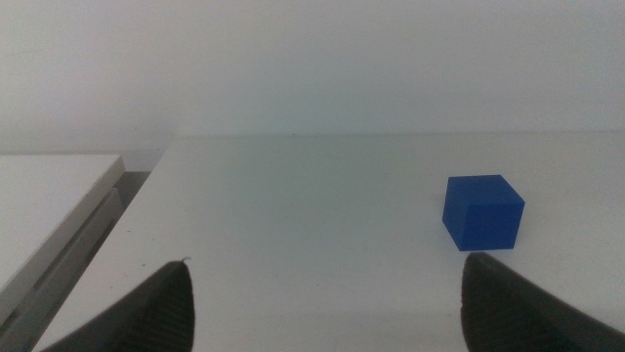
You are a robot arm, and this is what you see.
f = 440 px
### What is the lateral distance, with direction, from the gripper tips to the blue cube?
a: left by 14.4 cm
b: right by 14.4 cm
b

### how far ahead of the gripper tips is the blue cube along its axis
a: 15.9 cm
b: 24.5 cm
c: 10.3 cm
b

